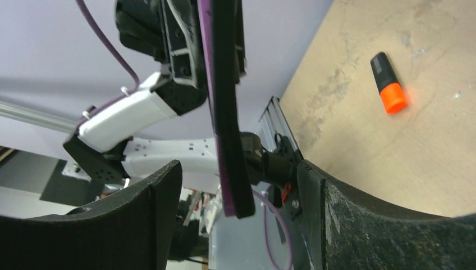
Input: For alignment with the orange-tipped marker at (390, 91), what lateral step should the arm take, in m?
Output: Approximately 0.194 metres right.
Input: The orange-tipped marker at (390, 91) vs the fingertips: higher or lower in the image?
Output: The orange-tipped marker at (390, 91) is higher in the image.
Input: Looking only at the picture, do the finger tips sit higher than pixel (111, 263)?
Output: Yes.
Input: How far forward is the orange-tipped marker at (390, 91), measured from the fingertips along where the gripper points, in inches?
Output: That'd be 6.4 inches.
